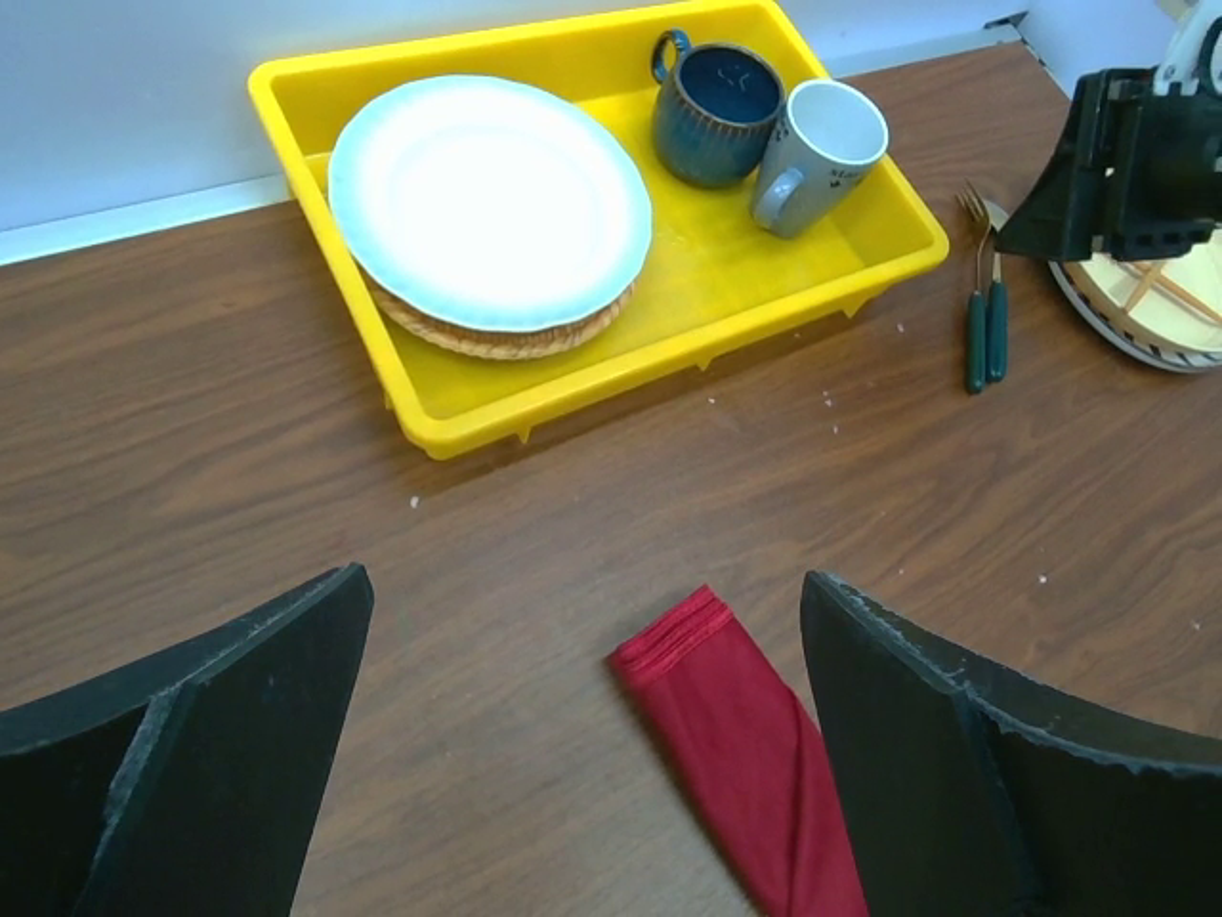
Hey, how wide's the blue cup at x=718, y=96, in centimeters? 7.8
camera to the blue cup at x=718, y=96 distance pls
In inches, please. 20.0
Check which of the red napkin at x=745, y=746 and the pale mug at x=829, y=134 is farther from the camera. pale mug
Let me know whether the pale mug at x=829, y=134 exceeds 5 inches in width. Nope
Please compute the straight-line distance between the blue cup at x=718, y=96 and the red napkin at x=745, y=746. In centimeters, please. 41.6
